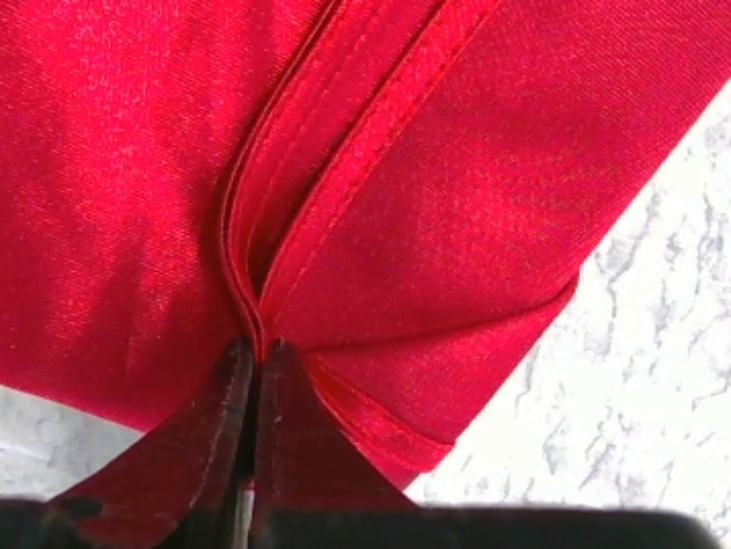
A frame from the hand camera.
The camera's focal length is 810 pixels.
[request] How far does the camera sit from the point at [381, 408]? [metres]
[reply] I'd say 0.161 metres.
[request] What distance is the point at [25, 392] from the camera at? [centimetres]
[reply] About 14.8 centimetres.
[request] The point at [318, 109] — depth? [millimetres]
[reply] 140 millimetres.
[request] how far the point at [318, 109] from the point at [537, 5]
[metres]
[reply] It's about 0.042 metres.
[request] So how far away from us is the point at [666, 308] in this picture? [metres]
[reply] Close to 0.194 metres.
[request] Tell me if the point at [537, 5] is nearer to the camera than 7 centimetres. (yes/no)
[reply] No.
